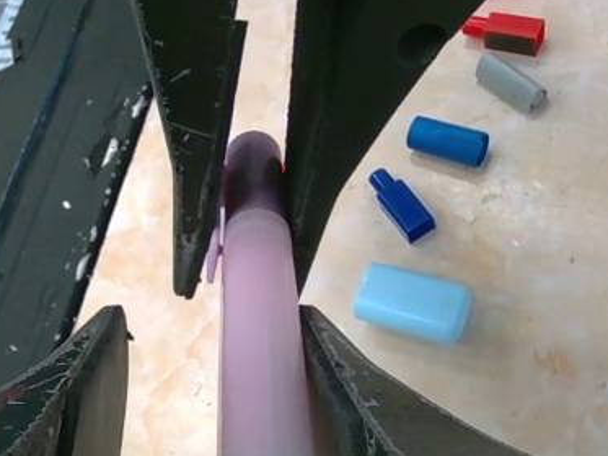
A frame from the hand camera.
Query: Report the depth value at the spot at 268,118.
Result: About 35 cm.
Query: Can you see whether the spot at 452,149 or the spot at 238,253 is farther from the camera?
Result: The spot at 452,149 is the farther one.
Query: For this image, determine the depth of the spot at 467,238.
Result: Maybe 29 cm.
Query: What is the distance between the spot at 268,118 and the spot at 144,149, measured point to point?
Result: Approximately 7 cm.
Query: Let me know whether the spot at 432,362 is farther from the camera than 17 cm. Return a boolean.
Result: true
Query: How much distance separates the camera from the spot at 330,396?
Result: Depth: 10 cm.
